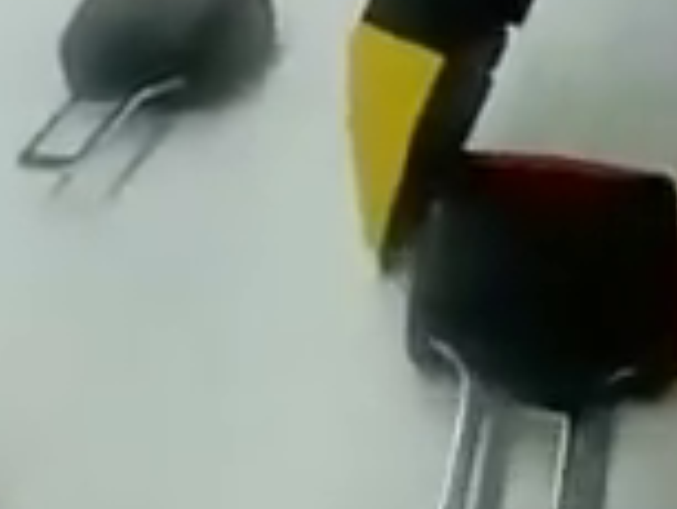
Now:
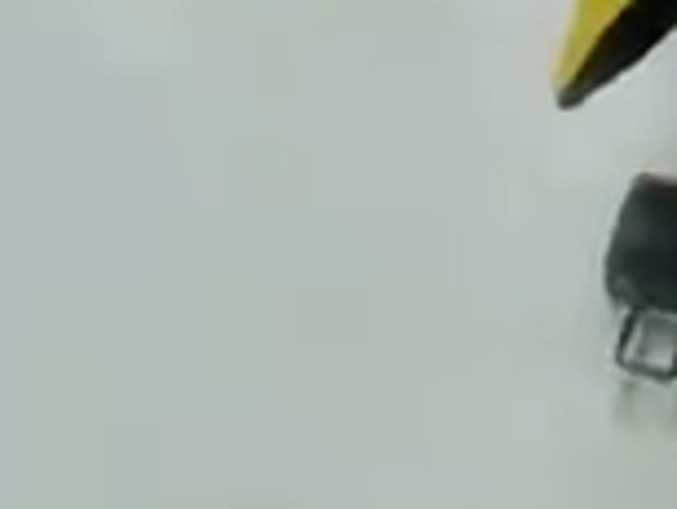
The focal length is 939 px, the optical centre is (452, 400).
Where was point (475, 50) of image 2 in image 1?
out of view
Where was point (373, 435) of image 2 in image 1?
out of view
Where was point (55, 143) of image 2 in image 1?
out of view
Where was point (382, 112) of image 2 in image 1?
out of view
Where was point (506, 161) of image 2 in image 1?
out of view
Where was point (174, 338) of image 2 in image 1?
out of view
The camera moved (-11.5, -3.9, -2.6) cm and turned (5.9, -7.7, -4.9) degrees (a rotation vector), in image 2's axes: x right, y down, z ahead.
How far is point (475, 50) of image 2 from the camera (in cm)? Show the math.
Match in image 1: out of view, so can't triangulate
Depth by eye ≈ 44.3 cm
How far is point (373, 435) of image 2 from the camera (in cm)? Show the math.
Match in image 1: out of view, so can't triangulate
Depth by eye ≈ 26.4 cm
